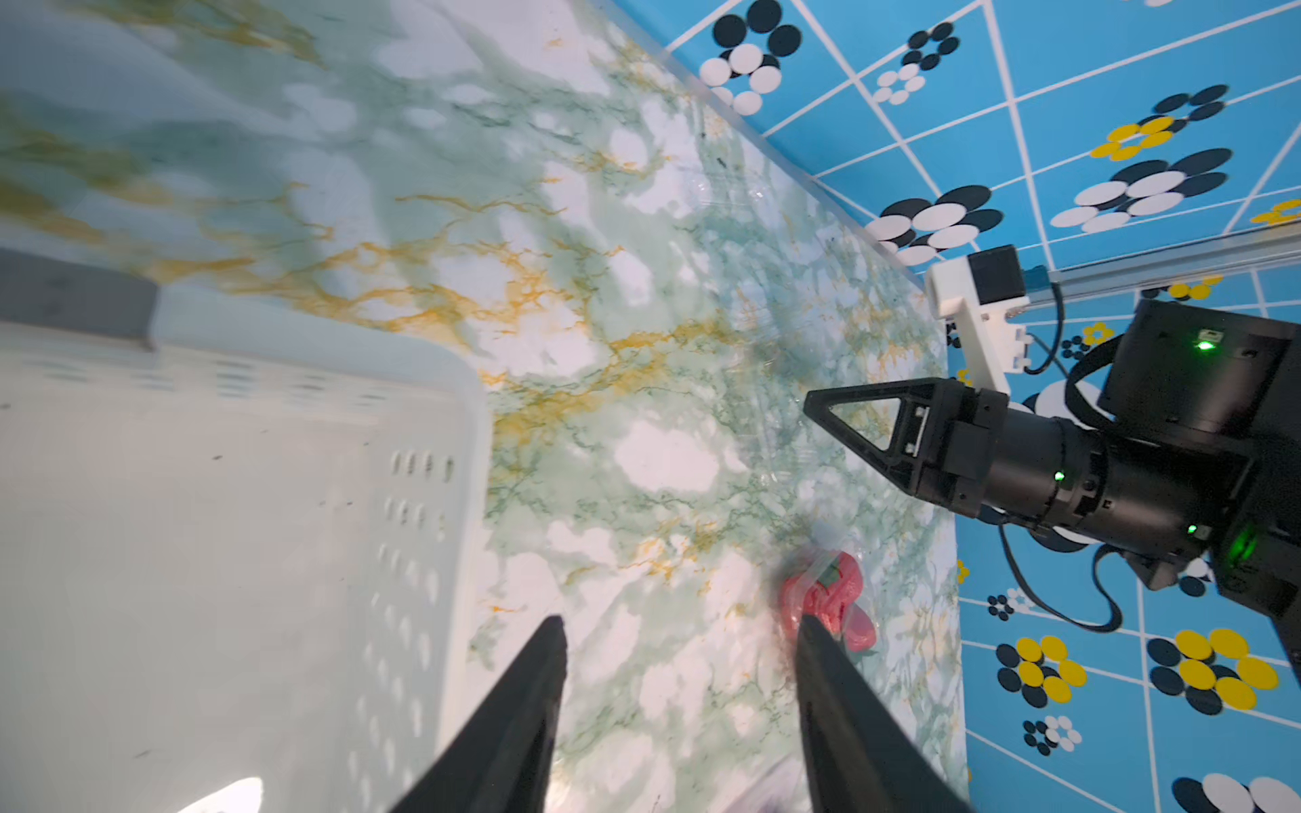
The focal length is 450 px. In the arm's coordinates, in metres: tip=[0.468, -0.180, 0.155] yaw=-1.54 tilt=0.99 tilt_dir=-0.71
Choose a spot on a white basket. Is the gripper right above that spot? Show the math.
White basket: at (246, 469)
Spot straight below the gripper: (432, 558)
Gap right in the image ≈ -0.062 m
Gap up in the image ≈ 0.034 m
Image right, in the arm's axes = (cos(yaw), sin(yaw)) = (cos(-1.54), sin(-1.54)) = (0.031, -1.000)
Image up, in the arm's axes = (-sin(yaw), cos(yaw)) = (1.000, 0.031)
Move = gap right × image right + gap up × image up = -0.062 × (0.031, -1.000) + 0.034 × (1.000, 0.031) = (0.032, 0.063) m
New position = tip + move = (0.468, -0.180) + (0.032, 0.063) = (0.500, -0.117) m
Distance to move = √(0.032² + 0.063²) = 0.071 m
Lined up (within 0.02 m)? 0.071 ≥ 0.02, so no
